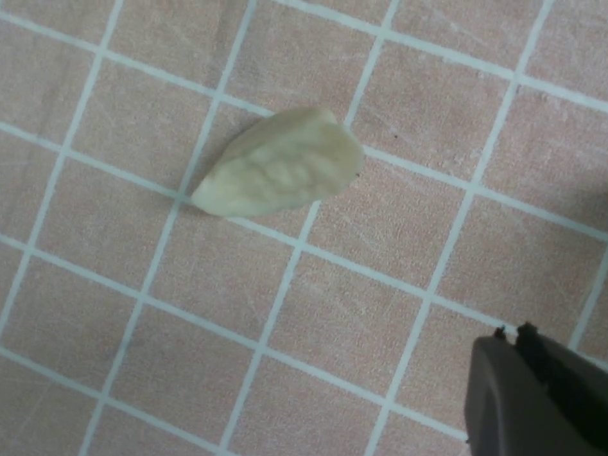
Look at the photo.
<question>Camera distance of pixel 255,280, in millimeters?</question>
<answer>208 mm from the camera.</answer>
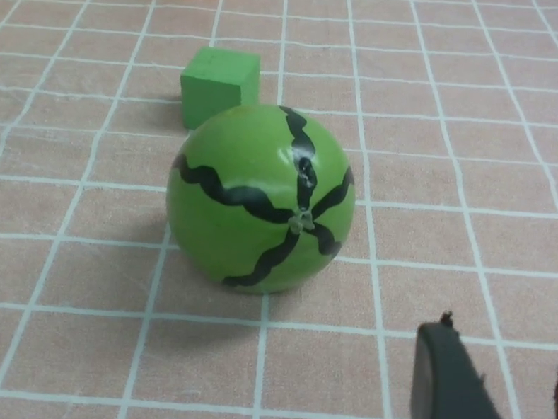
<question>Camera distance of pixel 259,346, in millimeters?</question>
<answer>251 mm from the camera.</answer>
